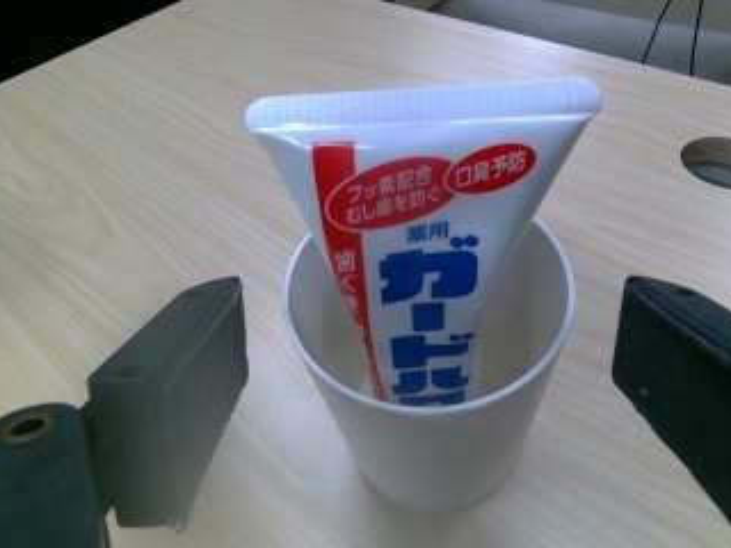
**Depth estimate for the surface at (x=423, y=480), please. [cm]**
15.0

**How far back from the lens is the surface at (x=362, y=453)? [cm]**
15.5

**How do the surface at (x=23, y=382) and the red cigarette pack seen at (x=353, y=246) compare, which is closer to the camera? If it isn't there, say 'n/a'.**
n/a

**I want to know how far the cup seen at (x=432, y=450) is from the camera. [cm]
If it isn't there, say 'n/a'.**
12.6

